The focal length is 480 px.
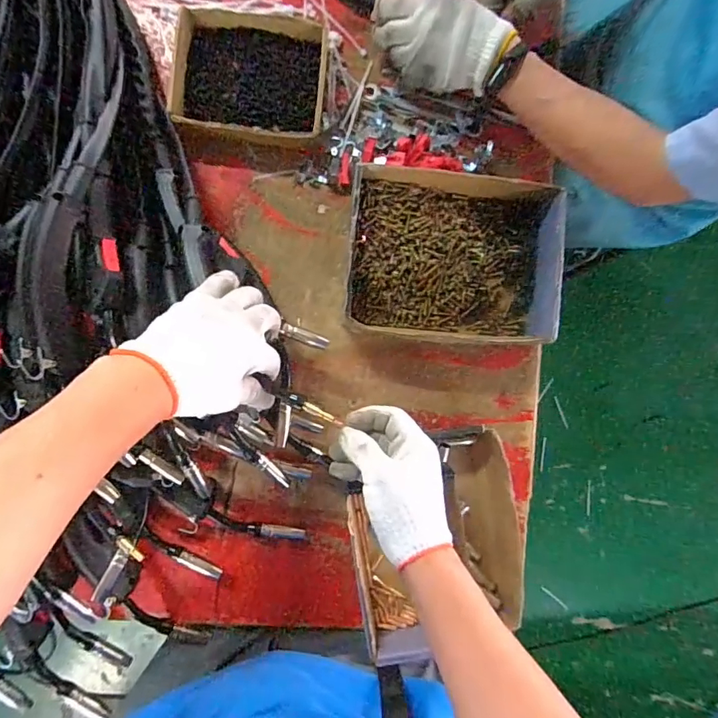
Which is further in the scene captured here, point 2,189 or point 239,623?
point 239,623

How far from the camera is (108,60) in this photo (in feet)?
1.68

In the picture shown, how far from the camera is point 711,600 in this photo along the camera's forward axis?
4.847 ft

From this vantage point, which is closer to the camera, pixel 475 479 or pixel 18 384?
pixel 18 384

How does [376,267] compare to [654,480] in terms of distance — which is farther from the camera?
[654,480]

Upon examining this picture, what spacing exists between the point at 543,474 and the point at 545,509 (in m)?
0.11

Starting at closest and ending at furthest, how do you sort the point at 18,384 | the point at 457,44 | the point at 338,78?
the point at 18,384 < the point at 457,44 < the point at 338,78

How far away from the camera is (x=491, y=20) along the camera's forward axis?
0.53 metres

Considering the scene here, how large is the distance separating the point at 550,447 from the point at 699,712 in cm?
87.3

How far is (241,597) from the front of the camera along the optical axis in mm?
591

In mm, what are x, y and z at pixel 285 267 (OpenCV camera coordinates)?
(-93, -115, 602)

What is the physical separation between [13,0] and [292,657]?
75.6 centimetres

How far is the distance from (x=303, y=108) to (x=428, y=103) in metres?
0.16

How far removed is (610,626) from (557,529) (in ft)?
1.03

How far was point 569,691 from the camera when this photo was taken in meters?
1.42

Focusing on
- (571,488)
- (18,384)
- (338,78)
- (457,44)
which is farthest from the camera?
(571,488)

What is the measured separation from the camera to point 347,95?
23.55 inches

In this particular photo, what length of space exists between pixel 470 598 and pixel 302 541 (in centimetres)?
27.9

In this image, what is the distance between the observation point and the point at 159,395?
35.9cm

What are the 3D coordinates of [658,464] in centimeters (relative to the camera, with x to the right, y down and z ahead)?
(95.1, 33.6, 152.1)

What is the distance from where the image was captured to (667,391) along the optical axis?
1502 mm

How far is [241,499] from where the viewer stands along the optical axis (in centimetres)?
59.1

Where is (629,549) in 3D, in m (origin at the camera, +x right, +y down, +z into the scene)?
(0.810, 0.571, 1.435)
